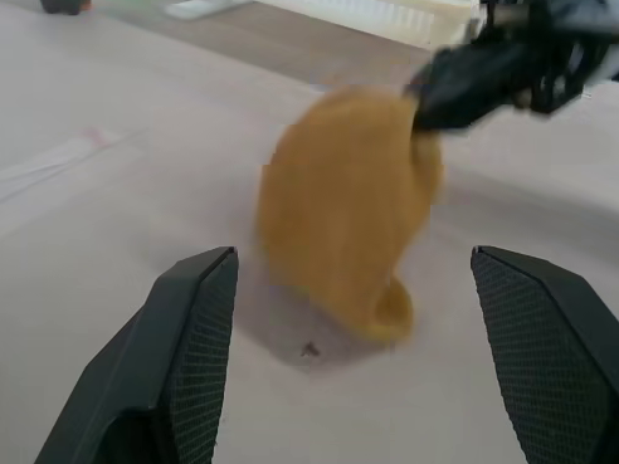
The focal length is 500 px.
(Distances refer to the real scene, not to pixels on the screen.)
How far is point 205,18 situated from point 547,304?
0.617m

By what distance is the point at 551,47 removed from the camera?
231mm

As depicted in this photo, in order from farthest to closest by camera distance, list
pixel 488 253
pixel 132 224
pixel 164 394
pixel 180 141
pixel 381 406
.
pixel 180 141, pixel 132 224, pixel 381 406, pixel 488 253, pixel 164 394

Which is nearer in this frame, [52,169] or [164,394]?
[164,394]

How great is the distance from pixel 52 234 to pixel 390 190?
180 millimetres

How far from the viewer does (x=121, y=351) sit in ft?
0.221

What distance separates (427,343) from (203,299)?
175 millimetres

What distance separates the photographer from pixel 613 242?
0.328 m

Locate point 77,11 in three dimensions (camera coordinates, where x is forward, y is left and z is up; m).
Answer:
(0.558, 0.264, 0.251)

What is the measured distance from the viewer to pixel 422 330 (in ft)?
0.778

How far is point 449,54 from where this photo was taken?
0.253 m

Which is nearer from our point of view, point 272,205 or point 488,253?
point 488,253

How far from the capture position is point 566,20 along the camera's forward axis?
8.71 inches

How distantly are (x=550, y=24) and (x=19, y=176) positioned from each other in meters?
0.303

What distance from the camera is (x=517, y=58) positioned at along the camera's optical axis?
231mm

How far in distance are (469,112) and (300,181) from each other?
87 millimetres

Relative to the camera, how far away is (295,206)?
227mm

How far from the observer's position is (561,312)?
7.1 cm

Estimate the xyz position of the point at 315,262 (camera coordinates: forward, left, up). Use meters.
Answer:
(0.226, -0.002, -0.014)

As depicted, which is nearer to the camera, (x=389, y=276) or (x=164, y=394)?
(x=164, y=394)

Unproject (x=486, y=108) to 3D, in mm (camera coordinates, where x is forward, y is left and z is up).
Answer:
(236, -84, 59)

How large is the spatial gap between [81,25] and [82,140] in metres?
0.260

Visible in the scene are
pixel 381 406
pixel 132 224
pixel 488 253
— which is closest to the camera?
pixel 488 253
